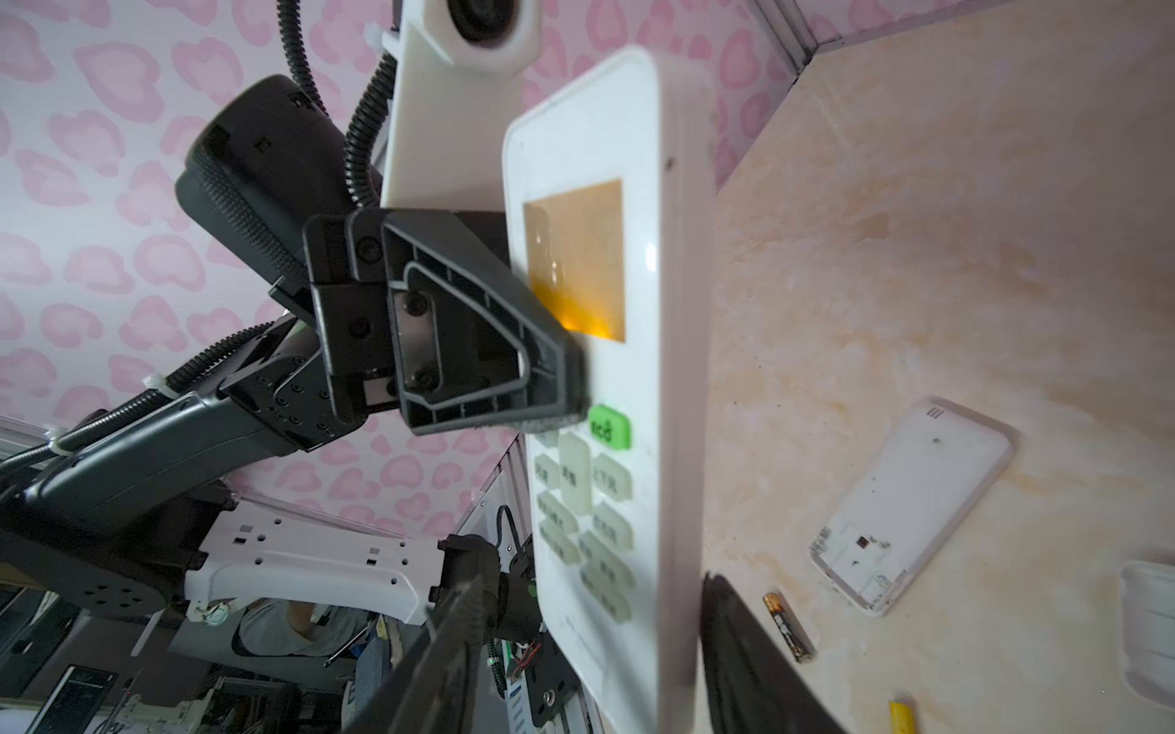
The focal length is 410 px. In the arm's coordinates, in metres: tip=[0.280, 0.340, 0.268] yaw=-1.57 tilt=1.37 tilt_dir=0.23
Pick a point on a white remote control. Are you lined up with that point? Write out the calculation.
White remote control: at (606, 156)
Where the gripper would land if lowered straight down: (592, 607)
Error right in the picture ≈ 0.061 m
Error up in the picture ≈ 0.041 m
Picture right, in the arm's axes = (cos(yaw), sin(yaw)) = (cos(-1.57), sin(-1.57)) = (0.001, -1.000)
Picture up, in the arm's axes = (-sin(yaw), cos(yaw)) = (1.000, 0.001)
Move = error right * picture right + error up * picture up = 0.061 * (0.001, -1.000) + 0.041 * (1.000, 0.001) = (0.041, -0.061) m
Target = tip + move = (0.280, 0.340) + (0.041, -0.061) = (0.321, 0.279) m
Length of the move = sqrt(0.041^2 + (-0.061)^2) = 0.073 m
Lined up (within 0.02 m)? 0.073 >= 0.02, so no
